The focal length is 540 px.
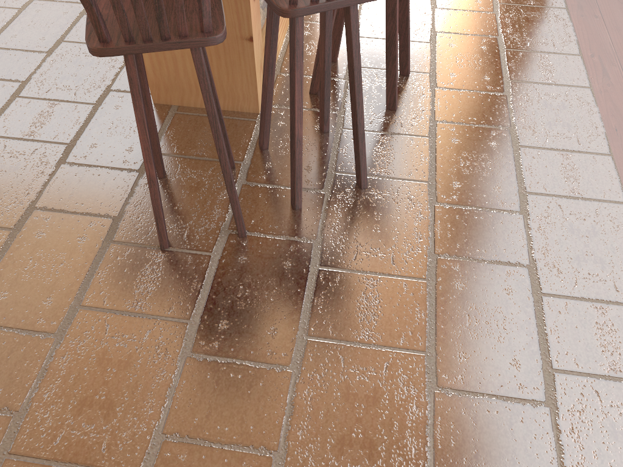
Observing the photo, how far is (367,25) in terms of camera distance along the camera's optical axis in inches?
124

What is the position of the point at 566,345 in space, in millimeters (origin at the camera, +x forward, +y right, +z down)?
(1833, 865, 381)

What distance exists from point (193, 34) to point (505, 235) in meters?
1.39

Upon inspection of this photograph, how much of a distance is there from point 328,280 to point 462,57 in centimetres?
166

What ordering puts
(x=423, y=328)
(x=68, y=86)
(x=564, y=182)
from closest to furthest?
(x=423, y=328), (x=564, y=182), (x=68, y=86)

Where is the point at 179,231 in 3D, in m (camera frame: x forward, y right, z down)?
(2.15, -0.52, -0.01)

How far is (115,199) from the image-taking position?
7.40 feet

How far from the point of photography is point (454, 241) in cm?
212

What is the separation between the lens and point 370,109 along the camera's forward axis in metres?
2.65

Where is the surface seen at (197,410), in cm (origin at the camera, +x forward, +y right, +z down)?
(169, -36, 55)

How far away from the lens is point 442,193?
7.50 feet

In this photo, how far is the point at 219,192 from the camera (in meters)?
2.28

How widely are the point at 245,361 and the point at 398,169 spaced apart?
110cm

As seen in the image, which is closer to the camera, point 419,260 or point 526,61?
point 419,260

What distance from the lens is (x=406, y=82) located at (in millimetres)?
2796

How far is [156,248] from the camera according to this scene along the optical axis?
209 cm

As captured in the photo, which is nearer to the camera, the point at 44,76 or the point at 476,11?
the point at 44,76

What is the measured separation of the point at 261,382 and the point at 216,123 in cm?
86

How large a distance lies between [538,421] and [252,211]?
1281 mm

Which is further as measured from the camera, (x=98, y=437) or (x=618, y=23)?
(x=618, y=23)

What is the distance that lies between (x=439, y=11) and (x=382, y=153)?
1354 millimetres

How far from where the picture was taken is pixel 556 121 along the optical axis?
8.52ft

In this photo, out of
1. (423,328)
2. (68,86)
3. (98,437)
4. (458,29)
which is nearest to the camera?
(98,437)
